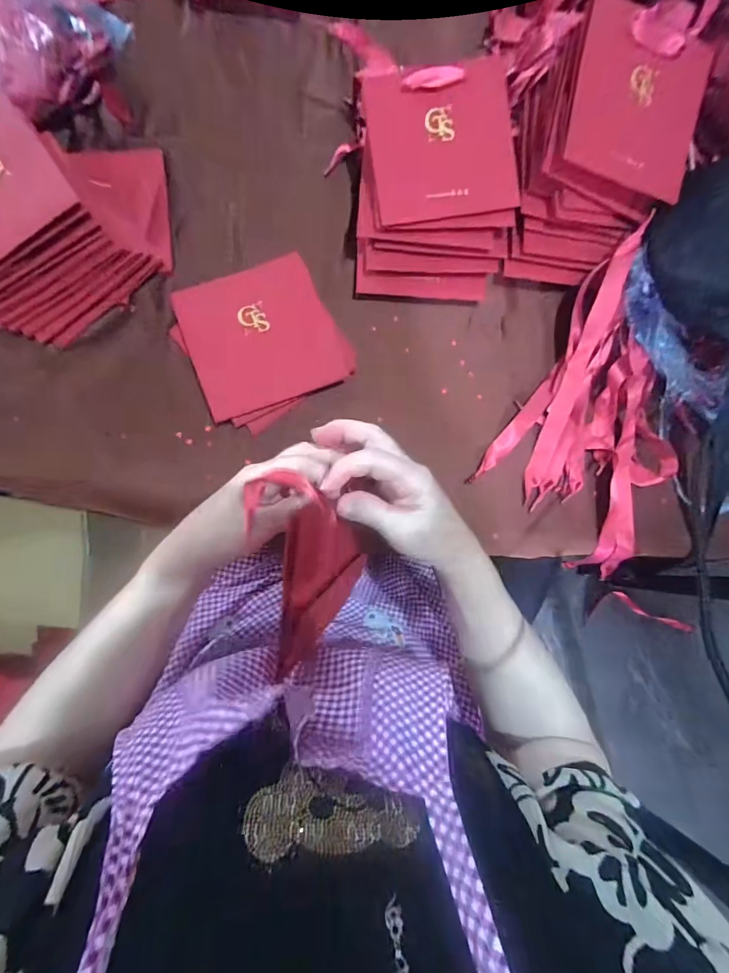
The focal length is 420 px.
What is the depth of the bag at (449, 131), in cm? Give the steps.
Endpoints: (399, 71), (421, 223)
Actual span ≈ 15.0 cm
Apparent span = √((421 - 399)² + (223 - 71)²) = 154 px
Depth = focal length × actual span / apparent span = 420 × 15.0 / 154 = 40.9 cm
